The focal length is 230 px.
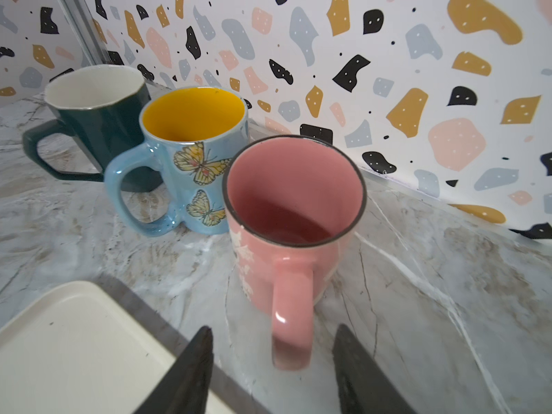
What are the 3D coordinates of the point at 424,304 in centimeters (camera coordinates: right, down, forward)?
(13.7, 8.4, 21.7)

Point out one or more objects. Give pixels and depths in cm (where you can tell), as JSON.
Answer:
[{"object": "pink mug", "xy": [291, 223]}, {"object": "dark green mug", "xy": [98, 107], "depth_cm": 19.2}, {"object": "blue butterfly mug", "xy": [195, 154], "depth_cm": 16.9}]

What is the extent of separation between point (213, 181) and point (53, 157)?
29.1 centimetres

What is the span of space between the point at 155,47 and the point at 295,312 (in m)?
0.52

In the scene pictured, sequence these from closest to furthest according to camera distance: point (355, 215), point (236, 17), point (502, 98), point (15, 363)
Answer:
point (355, 215), point (15, 363), point (502, 98), point (236, 17)

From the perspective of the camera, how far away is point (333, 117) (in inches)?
13.22

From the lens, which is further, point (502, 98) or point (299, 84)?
point (299, 84)

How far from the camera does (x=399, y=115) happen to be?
28.9cm

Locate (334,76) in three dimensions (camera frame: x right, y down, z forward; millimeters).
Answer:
(76, -159, 301)

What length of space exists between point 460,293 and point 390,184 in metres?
0.15

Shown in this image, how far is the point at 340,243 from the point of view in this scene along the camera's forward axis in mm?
120

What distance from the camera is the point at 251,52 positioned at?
34.1 centimetres

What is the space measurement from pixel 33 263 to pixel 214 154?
0.22 meters

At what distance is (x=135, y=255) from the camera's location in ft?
0.77

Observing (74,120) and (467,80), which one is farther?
(467,80)

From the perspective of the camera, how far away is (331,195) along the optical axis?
0.545 feet

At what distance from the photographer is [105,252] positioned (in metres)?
0.24

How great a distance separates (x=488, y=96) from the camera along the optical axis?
0.24 meters
